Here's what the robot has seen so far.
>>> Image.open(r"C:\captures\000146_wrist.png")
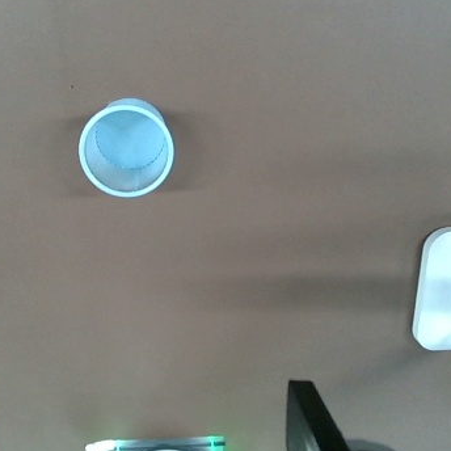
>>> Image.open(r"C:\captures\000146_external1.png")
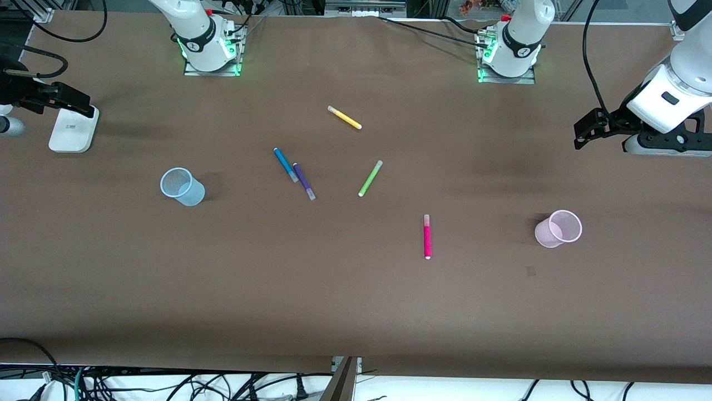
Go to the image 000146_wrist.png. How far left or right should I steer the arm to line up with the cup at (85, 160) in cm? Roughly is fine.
About 7 cm to the left.
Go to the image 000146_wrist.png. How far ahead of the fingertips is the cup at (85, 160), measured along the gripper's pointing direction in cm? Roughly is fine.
About 34 cm.
